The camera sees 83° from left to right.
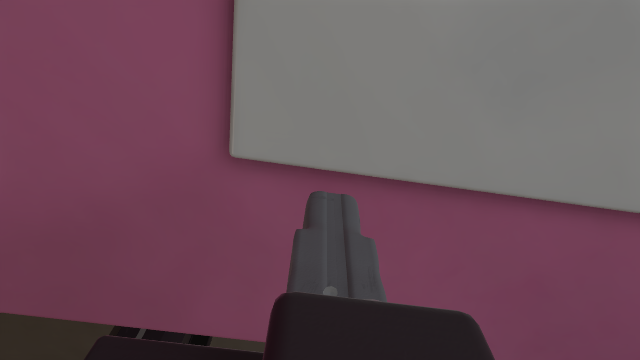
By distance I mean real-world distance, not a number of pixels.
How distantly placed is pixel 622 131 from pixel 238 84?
222mm

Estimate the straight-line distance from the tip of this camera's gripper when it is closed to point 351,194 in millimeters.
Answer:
87

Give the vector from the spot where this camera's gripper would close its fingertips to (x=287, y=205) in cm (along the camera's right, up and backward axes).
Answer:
(-2.6, 0.0, -8.9)

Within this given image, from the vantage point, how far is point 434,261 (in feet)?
0.87

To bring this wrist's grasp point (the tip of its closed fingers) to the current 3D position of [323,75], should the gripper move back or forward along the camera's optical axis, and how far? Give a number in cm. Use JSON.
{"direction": "forward", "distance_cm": 4.2}

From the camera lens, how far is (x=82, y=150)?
0.23 metres

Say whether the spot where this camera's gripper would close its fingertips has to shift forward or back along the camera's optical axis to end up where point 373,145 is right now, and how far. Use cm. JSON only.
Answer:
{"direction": "forward", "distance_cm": 6.0}

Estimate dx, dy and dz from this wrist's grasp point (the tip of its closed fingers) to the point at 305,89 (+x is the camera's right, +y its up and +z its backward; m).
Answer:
(-0.012, 0.068, -0.046)

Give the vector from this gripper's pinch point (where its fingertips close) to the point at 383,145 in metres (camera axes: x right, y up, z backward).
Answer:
(0.034, 0.038, -0.060)

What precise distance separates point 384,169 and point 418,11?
0.09 metres

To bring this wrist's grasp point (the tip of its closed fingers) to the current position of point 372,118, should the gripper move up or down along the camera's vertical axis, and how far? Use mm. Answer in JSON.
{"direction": "up", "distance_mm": 53}

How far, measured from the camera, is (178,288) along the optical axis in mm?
282

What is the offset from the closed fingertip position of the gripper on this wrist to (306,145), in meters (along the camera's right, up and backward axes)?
(-0.012, 0.038, -0.061)

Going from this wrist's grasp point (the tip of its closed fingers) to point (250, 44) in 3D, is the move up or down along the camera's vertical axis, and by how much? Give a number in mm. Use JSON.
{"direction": "up", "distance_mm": 89}

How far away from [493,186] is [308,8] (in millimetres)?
153

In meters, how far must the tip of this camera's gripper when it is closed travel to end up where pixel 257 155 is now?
0.08

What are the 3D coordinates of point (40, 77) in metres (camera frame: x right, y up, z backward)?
(-0.161, 0.059, -0.210)

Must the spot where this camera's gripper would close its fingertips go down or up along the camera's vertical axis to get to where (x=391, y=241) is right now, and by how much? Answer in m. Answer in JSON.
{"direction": "down", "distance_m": 0.026}

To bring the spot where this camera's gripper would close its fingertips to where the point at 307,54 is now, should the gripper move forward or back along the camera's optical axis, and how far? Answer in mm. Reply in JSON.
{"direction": "forward", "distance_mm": 37}

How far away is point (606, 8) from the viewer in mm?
182
